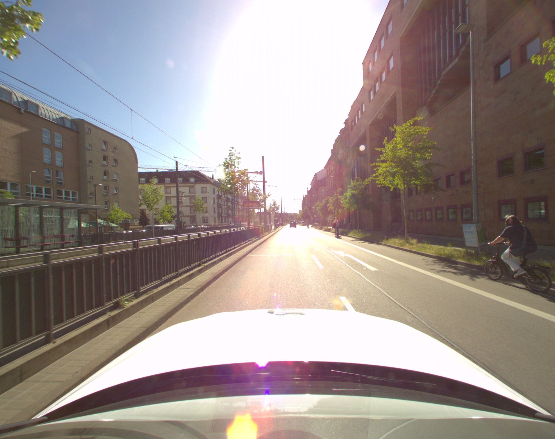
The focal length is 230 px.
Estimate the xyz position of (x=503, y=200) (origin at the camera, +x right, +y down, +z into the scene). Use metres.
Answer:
(10.45, -0.84, 10.35)

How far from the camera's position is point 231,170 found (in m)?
14.8

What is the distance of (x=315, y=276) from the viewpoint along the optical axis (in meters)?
6.37

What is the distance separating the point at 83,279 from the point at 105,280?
1.04 ft

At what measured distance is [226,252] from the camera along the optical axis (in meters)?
9.64

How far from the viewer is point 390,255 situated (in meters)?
10.3

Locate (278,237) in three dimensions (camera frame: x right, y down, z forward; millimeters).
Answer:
(114, 1774, 22784)

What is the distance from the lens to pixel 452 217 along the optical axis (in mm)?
14096

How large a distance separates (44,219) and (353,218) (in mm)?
34765

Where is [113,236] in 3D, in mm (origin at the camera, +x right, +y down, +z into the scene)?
(-13852, 1465, 19828)

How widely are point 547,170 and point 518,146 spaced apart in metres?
1.64

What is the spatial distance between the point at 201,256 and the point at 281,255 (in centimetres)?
444

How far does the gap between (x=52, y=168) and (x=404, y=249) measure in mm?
46312

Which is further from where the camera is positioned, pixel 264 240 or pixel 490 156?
pixel 264 240

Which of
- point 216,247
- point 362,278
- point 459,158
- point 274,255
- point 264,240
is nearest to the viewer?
point 362,278

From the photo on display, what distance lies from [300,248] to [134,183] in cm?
5051

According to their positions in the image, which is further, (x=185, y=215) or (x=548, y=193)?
(x=185, y=215)

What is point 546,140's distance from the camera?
8484mm

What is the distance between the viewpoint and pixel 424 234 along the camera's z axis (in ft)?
55.4

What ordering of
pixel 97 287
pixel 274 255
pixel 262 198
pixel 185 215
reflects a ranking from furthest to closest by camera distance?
pixel 185 215, pixel 262 198, pixel 274 255, pixel 97 287

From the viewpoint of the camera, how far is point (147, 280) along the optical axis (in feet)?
13.9

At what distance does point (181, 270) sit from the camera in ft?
18.2

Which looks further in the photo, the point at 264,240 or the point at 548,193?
the point at 264,240
